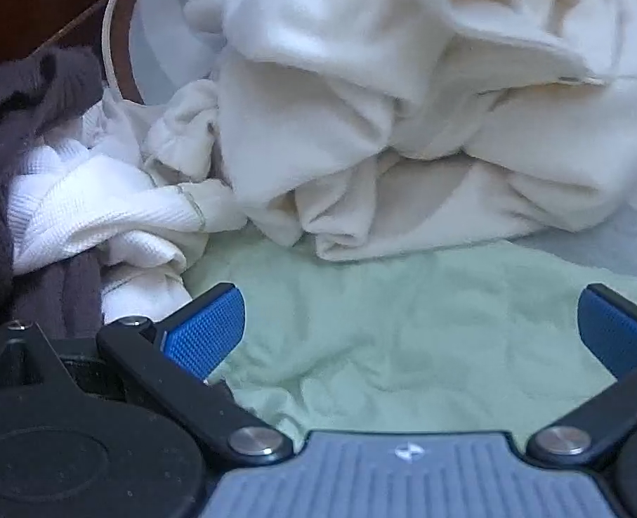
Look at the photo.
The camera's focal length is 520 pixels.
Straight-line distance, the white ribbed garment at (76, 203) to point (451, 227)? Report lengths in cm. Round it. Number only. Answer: 22
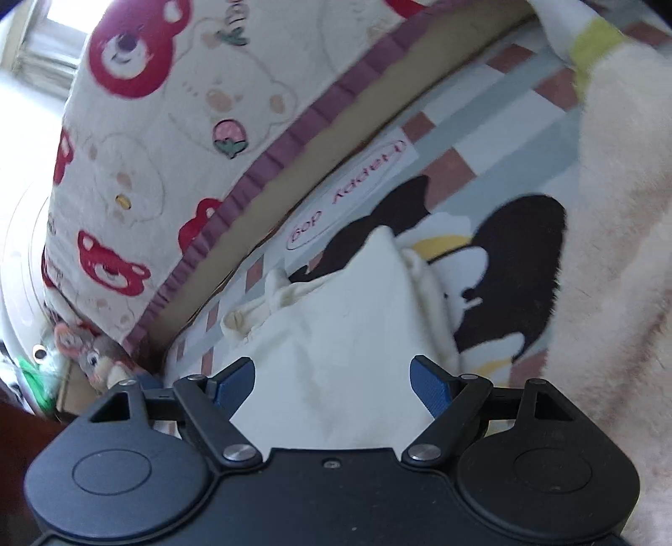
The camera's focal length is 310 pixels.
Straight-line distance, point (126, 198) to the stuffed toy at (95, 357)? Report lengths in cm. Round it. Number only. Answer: 63
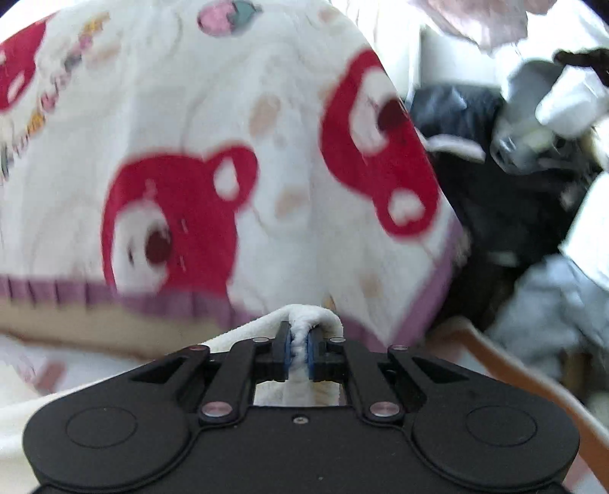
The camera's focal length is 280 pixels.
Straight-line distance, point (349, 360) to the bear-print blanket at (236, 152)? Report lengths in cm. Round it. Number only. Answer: 27
